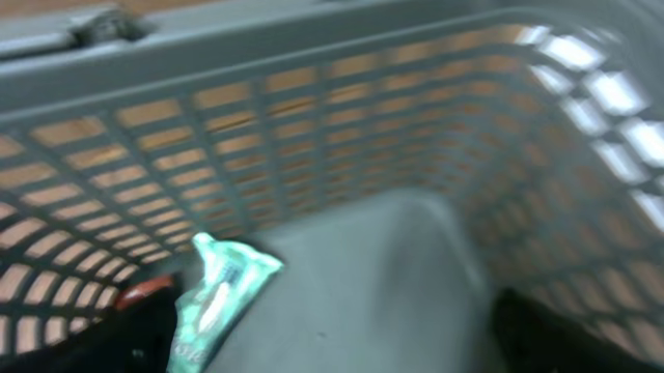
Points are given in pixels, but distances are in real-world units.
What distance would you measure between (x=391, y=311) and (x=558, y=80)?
241mm

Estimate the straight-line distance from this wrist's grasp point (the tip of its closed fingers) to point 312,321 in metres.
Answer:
0.25

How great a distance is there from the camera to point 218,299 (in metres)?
0.29

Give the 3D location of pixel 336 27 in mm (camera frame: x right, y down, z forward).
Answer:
(1, -75, 157)

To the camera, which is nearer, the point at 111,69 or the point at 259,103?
the point at 111,69

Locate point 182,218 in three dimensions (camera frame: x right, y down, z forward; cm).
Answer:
(-12.1, 2.4, 26.7)

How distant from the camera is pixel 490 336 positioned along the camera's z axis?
32.9cm

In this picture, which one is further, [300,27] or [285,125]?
[285,125]

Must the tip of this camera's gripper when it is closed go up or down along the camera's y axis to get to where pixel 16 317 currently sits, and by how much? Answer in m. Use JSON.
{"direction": "down", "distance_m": 0.051}

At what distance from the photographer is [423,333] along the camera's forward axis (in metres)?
0.33

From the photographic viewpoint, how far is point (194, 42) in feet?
0.46

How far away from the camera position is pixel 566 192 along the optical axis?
0.24m

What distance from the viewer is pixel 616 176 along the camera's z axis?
203mm

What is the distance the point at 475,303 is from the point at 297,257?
18.7 cm

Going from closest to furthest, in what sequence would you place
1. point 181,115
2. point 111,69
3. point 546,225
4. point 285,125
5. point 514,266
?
point 111,69
point 181,115
point 285,125
point 546,225
point 514,266

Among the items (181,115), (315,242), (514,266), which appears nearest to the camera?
(181,115)

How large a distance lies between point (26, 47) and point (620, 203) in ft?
1.01

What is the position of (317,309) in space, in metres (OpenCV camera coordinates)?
(-0.016, 0.119, 0.328)

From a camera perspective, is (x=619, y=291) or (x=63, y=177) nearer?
(x=63, y=177)

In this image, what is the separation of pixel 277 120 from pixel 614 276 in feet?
0.80

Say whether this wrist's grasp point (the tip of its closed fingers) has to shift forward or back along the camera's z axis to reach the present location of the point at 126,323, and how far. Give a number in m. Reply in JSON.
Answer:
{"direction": "back", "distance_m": 0.019}

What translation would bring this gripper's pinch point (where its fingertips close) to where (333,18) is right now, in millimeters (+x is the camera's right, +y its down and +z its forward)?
(1, -110, 57)

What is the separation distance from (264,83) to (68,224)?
0.17 m

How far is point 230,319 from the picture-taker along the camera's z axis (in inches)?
11.66

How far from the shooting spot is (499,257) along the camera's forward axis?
0.32 metres

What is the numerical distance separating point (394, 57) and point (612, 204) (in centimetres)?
16.6

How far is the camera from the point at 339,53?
172mm
